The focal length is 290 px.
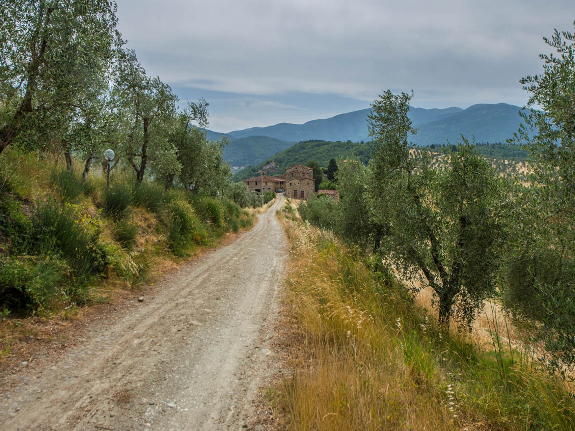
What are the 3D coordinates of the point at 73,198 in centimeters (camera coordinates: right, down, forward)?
(-595, -47, 789)

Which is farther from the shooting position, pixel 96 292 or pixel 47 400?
pixel 96 292

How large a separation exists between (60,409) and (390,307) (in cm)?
580

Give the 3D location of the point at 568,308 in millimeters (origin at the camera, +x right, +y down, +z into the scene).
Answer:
(3105, 1026, 3318)

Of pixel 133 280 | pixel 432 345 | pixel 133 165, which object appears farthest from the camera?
pixel 133 165

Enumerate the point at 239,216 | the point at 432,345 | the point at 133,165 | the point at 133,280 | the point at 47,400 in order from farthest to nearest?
the point at 239,216
the point at 133,165
the point at 133,280
the point at 432,345
the point at 47,400

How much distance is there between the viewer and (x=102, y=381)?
3.57 metres

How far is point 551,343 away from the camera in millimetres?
3431

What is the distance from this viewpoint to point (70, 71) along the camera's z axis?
252 inches

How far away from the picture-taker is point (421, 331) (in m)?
6.00

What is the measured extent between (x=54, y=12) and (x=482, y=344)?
12214 millimetres

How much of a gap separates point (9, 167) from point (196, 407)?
276 inches

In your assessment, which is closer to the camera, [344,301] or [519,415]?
[519,415]

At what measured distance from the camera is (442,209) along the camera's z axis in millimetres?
6691

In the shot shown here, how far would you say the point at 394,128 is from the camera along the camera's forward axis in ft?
25.3

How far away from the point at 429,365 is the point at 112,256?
23.2 ft

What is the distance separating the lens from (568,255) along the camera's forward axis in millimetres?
3800

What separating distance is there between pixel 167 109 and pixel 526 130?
13175 millimetres

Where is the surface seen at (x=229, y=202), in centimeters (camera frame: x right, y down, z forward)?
(-538, -123, 2677)

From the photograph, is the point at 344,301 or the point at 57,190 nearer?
the point at 344,301

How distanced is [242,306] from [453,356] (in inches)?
165

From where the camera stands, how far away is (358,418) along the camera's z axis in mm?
2929

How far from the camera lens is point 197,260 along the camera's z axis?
11.1 m
